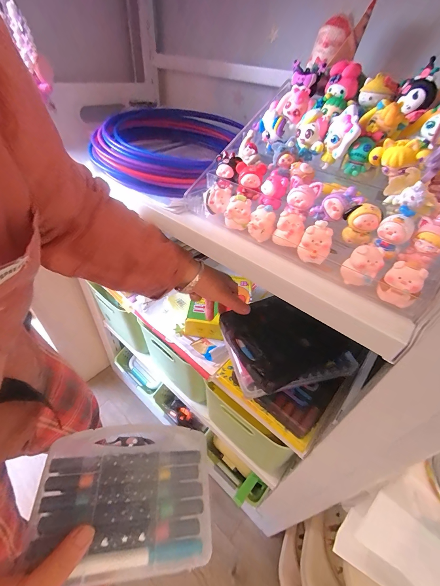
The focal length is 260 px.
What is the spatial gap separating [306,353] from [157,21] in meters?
0.673

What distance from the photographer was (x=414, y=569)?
0.974ft

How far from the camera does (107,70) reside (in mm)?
556

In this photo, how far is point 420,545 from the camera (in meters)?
0.299

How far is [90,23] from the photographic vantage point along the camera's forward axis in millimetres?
509

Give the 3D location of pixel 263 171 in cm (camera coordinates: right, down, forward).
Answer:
(5.2, -14.7, 31.4)

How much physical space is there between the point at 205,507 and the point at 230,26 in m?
0.680

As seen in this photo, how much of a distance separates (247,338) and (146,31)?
62.8 centimetres

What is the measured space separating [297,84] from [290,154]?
0.118m

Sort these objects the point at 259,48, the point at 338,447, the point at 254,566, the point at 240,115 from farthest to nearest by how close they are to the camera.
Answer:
the point at 254,566
the point at 240,115
the point at 259,48
the point at 338,447

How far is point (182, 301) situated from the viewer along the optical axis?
0.581m

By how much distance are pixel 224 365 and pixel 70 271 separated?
287 mm

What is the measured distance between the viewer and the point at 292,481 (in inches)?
19.45

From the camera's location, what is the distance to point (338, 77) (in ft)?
1.053

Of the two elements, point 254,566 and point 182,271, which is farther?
point 254,566

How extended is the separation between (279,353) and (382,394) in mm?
151

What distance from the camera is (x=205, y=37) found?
1.541 feet

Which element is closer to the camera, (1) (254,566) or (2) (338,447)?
(2) (338,447)

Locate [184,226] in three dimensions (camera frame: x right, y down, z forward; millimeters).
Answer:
(-43, -82, 321)

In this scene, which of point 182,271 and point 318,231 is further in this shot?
point 182,271

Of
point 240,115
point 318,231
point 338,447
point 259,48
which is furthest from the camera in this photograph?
point 240,115

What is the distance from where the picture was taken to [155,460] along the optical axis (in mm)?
278

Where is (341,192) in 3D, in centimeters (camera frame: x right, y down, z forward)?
(12.5, -10.4, 26.8)
